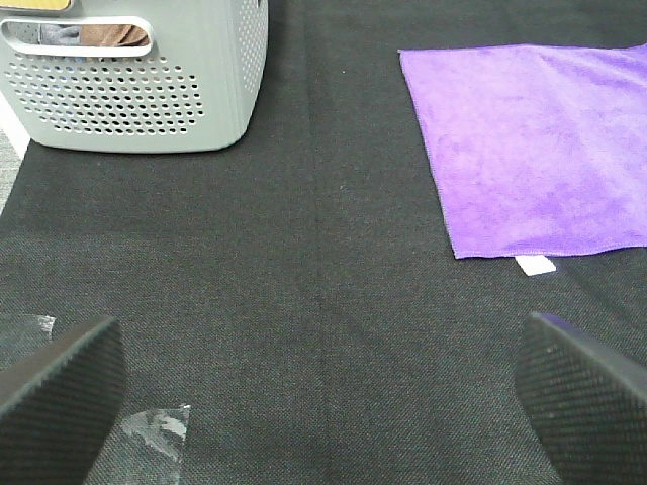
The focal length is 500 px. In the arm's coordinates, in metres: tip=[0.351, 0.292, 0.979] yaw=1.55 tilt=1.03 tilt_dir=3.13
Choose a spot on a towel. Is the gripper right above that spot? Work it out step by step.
Towel: pixel (535, 152)
Where the gripper would land: below the image
Gap right in the image ~ 0.192 m
Gap up in the image ~ 0.276 m
Image right, in the arm's axes = (cos(yaw), sin(yaw)) = (cos(1.55), sin(1.55)) = (0.021, 1.000)
Image up, in the arm's axes = (-sin(yaw), cos(yaw)) = (-1.000, 0.021)
Move = gap right * image right + gap up * image up = 0.192 * (0.021, 1.000) + 0.276 * (-1.000, 0.021) = (-0.272, 0.198) m
Target = tip + move = (0.351, 0.292) + (-0.272, 0.198) = (0.079, 0.490) m
Length of the move = sqrt((-0.272)**2 + 0.198**2) = 0.336 m
Lined up (within 0.02 m)? 0.336 >= 0.02, so no
